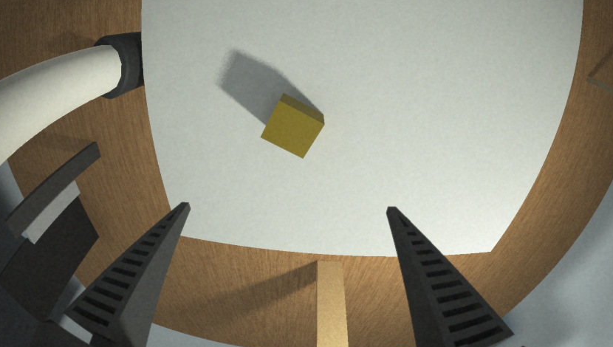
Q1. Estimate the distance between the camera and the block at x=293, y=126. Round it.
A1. About 24 centimetres

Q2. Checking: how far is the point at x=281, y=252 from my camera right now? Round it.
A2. About 184 centimetres

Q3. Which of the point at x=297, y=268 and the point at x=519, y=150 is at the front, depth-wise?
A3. The point at x=519, y=150

